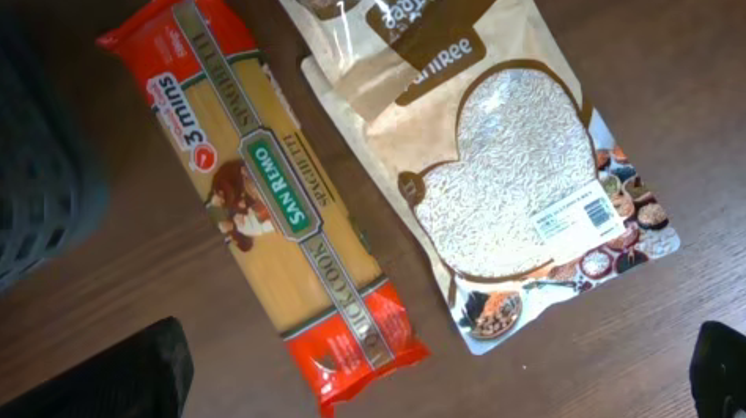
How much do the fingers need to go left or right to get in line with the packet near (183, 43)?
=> Taken left-right from the claw, the packet near (183, 43) is located 176 mm left.
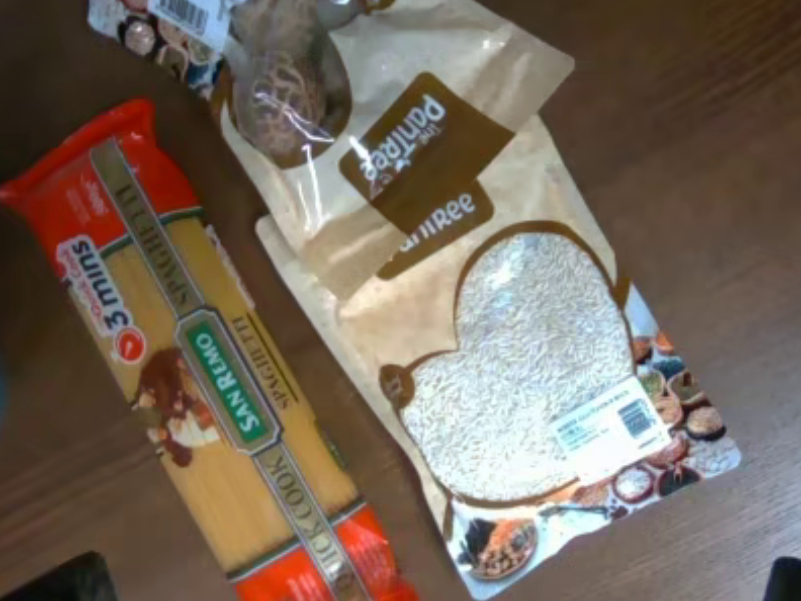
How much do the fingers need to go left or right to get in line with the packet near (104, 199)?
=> Taken left-right from the claw, the packet near (104, 199) is located 178 mm left.
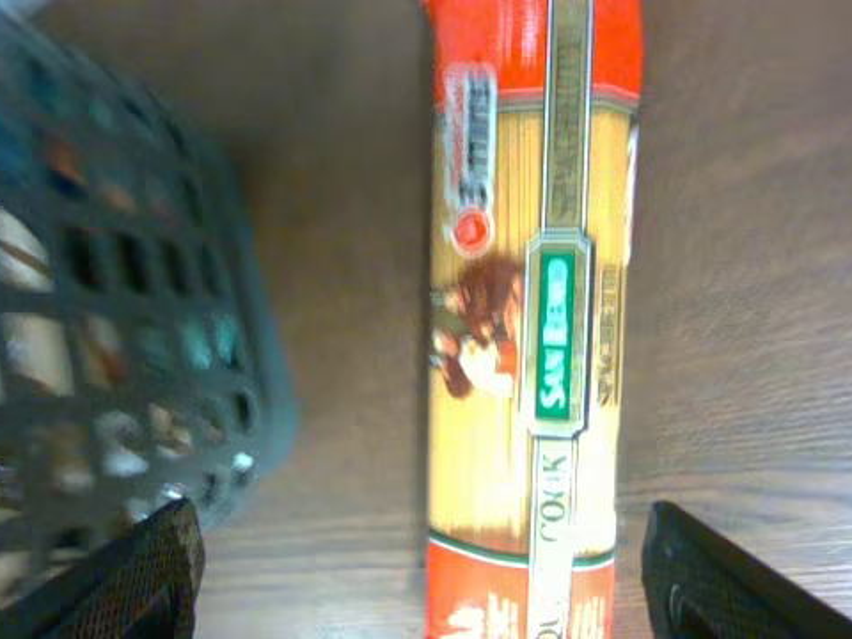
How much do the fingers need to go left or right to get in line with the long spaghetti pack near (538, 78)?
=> Taken left-right from the claw, the long spaghetti pack near (538, 78) is located 42 mm right.
